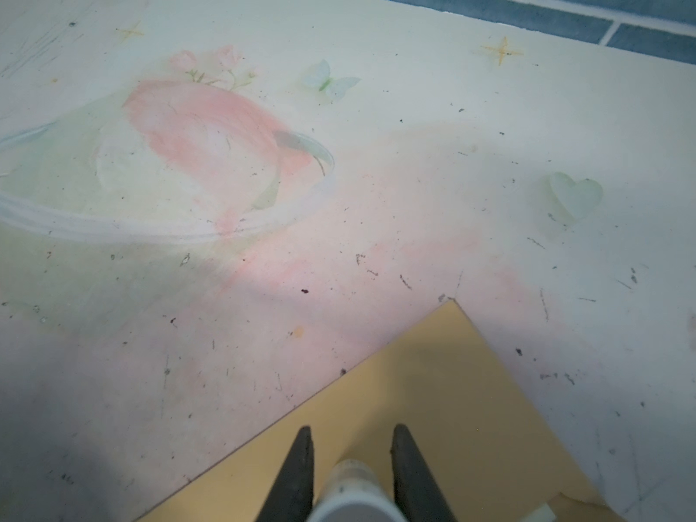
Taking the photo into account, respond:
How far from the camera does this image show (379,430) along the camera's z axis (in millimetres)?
144

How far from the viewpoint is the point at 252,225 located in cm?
19.3

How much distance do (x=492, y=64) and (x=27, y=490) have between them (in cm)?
39.0

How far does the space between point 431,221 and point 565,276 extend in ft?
0.272

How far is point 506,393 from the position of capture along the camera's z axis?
0.488 ft

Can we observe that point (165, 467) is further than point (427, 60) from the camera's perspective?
No

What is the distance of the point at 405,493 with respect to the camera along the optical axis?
0.068m

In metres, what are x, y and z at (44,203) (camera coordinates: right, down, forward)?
(-0.209, -0.037, 0.206)

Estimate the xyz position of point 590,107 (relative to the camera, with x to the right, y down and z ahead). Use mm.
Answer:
(184, -108, 226)

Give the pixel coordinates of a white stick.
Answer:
(351, 497)

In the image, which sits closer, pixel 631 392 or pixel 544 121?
pixel 631 392

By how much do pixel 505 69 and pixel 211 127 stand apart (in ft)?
0.783

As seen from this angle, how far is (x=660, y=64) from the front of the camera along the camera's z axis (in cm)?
24.2

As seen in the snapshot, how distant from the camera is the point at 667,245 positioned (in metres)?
0.179

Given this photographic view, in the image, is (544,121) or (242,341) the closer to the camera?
(242,341)

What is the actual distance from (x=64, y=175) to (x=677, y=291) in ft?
1.324

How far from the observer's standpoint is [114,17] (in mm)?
289

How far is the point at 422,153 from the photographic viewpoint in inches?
8.39
